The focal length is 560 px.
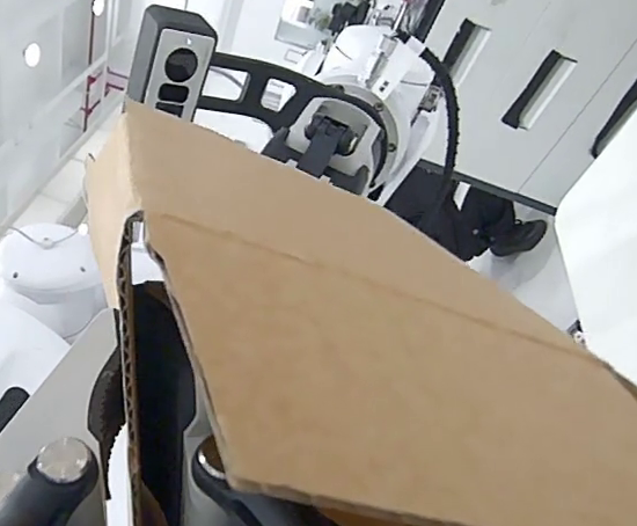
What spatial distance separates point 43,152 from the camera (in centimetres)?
567.4

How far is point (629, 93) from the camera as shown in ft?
2.99

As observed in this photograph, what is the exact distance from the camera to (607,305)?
579mm

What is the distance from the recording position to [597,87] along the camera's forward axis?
91.5 cm

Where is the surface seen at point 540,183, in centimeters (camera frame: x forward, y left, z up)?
(102.4, -34.7, 12.4)

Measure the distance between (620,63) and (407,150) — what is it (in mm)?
626

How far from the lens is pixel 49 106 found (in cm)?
560.4

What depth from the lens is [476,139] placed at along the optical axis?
0.99 meters

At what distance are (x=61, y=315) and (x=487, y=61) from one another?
720 millimetres

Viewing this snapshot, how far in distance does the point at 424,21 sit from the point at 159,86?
69.5cm

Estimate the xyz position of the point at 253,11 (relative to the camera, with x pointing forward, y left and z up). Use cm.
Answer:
(628.3, 76.6, 271.5)

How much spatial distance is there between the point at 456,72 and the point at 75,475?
0.94 meters

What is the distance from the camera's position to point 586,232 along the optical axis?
0.66 m

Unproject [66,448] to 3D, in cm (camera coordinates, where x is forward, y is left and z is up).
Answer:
(7.8, 3.9, -2.9)

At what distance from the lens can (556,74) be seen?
0.91 meters

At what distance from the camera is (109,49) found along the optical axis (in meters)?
6.56
